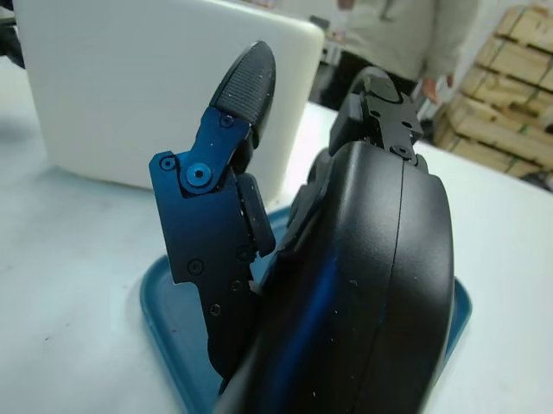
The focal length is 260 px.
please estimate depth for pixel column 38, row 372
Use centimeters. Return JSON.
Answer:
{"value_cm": 14.6}
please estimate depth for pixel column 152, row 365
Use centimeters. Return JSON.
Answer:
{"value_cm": 16.2}
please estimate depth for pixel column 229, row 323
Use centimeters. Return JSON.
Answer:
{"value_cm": 6.7}
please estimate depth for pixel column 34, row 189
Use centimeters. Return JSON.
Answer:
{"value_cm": 24.2}
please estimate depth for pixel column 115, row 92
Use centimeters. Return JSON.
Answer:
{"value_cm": 19.5}
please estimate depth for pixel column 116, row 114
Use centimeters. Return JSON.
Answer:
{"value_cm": 20.7}
